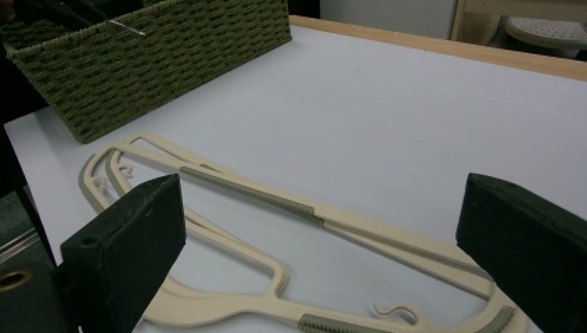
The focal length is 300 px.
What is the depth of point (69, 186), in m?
0.33
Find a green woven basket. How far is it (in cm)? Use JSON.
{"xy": [104, 72], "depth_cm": 36.3}
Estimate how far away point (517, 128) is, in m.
0.29
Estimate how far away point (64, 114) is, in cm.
35.4
